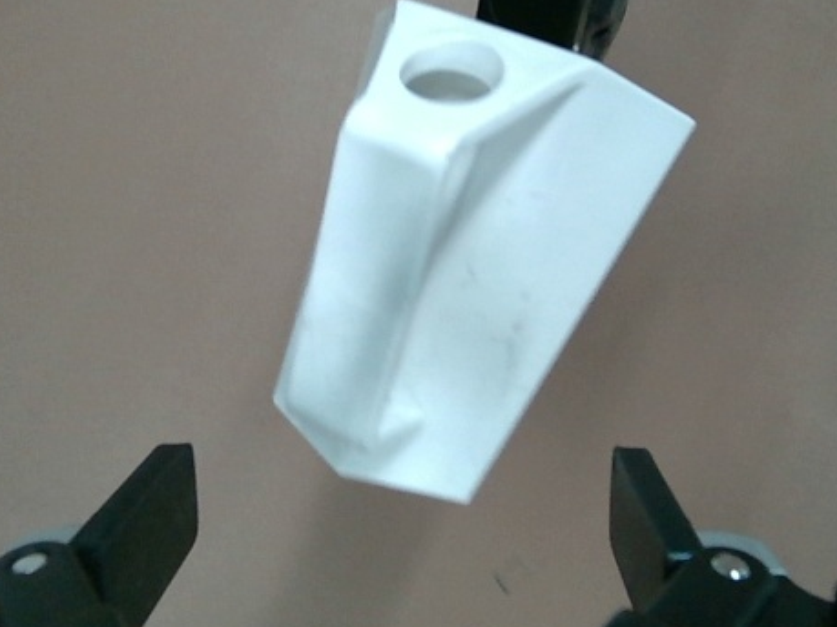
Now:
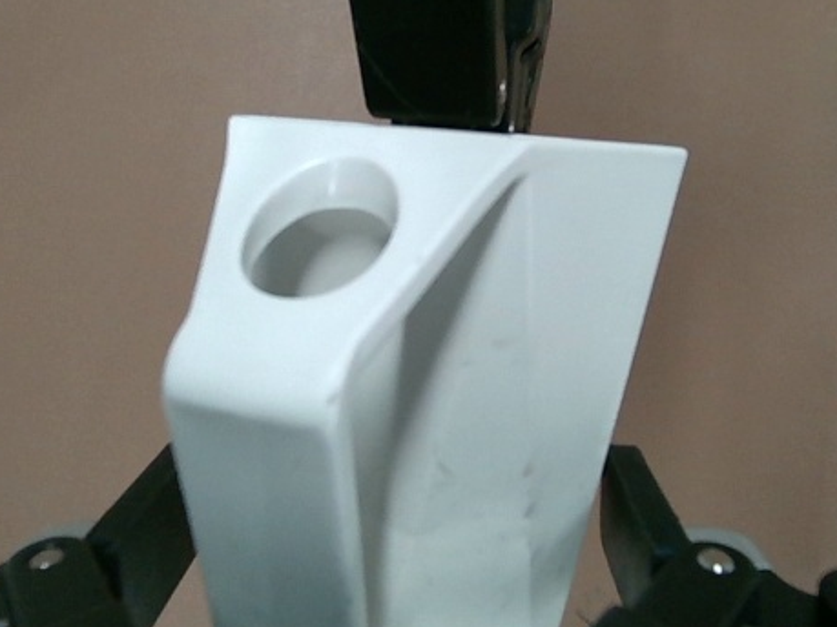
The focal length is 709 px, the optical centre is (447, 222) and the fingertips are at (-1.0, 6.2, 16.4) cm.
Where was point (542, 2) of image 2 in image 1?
[620, 1]
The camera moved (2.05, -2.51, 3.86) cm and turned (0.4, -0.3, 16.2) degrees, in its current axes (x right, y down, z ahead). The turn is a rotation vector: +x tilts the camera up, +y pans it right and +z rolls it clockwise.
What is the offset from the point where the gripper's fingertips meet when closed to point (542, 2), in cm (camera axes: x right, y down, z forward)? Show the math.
Match in image 1: (620, 1)
Lens distortion: small
Without the rotation = (620, 1) rotated by (-0.4, 0.3, -16.2) degrees = (556, -34)
Parallax in y = -34 - 2 = -36 px
Pixels from centre = -34 - 222 = -256 px
Depth = (focal length · move down - pixels from centre · move ahead) / parallax = (709 · (-2.51) - (-256) · 3.86) / (-36) = (-1779.59 - (-988.16)) / (-36) = -791.43 / (-36) = 22.0 cm
Right of the camera = (x - centre x) · depth / focal length = (542 - 447) · 22.0 / 709 = 2.9 cm
Down from the camera = (y - centre y) · depth / focal length = (2 - 222) · 22.0 / 709 = -6.8 cm
Offset = (right, down, depth) - fingertips = (2.9, -6.8, 22.0) - (-1.0, 6.2, 16.4) = (3.9, -13.0, 5.6) cm
Between the fingers? no
